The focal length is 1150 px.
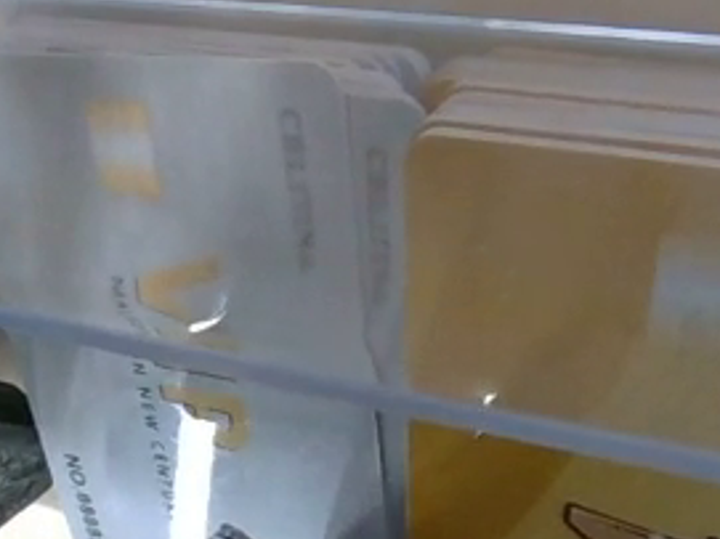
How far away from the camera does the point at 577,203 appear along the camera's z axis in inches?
3.86

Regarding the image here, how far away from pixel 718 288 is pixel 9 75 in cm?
7.8

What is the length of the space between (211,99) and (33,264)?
0.04 meters

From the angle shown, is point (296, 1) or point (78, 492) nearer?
point (296, 1)

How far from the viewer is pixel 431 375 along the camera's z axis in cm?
11.2

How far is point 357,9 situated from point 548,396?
4.6cm

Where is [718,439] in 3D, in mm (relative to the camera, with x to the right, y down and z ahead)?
(30, 15, 102)

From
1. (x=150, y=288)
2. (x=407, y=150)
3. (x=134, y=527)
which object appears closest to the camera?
(x=407, y=150)

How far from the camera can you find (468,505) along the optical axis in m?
0.12

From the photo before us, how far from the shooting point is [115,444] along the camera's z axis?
0.488 feet

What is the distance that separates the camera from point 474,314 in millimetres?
107

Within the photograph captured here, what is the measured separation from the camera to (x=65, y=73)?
0.407ft

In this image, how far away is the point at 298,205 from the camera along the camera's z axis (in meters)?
0.11

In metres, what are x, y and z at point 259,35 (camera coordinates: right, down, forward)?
(-0.011, -0.025, 0.128)

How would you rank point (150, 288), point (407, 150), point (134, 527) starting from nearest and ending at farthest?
1. point (407, 150)
2. point (150, 288)
3. point (134, 527)

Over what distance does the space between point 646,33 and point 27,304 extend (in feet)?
0.25

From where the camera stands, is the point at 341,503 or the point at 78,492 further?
the point at 78,492

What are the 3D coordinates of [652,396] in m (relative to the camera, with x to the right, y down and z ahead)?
(0.025, 0.011, 0.103)

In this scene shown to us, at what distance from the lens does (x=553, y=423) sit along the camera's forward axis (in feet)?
0.35

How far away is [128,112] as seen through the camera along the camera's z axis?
12.1 cm

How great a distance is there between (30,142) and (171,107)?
2.2cm

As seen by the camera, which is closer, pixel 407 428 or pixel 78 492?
pixel 407 428
